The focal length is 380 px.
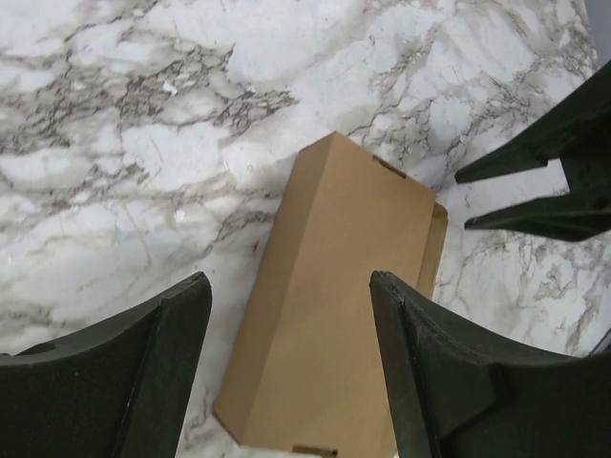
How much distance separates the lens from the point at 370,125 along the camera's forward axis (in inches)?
12.26

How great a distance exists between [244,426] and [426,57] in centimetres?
34.5

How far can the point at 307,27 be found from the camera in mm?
286

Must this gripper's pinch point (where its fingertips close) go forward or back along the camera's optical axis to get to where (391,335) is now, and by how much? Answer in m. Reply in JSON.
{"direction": "back", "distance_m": 0.031}

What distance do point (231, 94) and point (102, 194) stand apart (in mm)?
104

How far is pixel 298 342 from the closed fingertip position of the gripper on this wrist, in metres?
0.066

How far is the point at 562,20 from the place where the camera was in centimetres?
50.7

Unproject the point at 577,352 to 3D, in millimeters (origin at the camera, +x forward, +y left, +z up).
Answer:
(456, -330, -146)

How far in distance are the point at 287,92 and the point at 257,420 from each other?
0.215 metres

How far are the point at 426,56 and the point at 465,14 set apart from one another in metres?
0.092

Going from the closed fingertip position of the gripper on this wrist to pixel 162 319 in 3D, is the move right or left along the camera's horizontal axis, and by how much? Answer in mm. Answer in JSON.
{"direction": "left", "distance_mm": 31}

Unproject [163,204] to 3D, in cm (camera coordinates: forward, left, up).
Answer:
(22.2, 8.6, 1.7)

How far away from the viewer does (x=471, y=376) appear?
62 millimetres

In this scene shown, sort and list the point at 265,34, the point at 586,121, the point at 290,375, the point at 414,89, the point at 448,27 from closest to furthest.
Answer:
the point at 290,375
the point at 586,121
the point at 265,34
the point at 414,89
the point at 448,27

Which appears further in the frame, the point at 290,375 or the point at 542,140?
the point at 542,140

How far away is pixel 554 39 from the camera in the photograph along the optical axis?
19.35 inches

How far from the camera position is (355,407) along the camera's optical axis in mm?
216

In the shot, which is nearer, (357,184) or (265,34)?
(357,184)

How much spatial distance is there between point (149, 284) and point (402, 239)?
0.520 feet

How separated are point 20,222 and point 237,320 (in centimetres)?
12.8

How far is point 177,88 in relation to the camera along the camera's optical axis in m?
0.231

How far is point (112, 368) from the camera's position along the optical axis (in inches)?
2.89

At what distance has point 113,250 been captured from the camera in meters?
0.206

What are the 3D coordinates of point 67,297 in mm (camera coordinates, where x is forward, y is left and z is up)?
(193, 126, -33)

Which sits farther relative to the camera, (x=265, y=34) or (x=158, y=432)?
(x=265, y=34)

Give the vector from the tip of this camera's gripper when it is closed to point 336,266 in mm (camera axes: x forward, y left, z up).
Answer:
(69, -23, 0)

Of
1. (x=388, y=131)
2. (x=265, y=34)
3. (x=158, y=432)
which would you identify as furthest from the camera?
(x=388, y=131)
